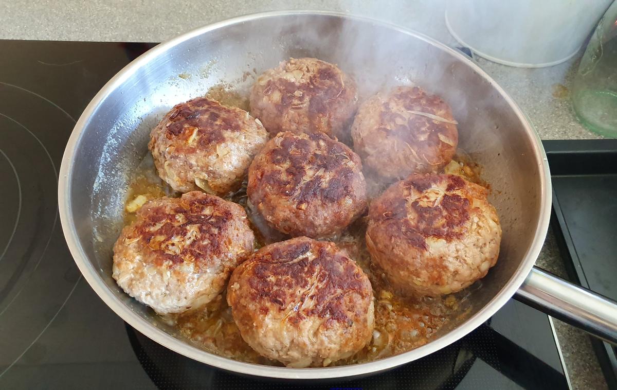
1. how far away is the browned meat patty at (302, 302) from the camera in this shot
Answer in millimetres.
That's 283 mm.
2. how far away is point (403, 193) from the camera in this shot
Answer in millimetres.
That's 327 mm.
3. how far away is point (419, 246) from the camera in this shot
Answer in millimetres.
That's 305 mm.
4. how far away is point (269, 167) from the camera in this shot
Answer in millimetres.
That's 338 mm.
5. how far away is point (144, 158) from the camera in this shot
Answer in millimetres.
That's 402 mm.
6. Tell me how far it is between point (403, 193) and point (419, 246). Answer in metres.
Looks like 0.038 m.
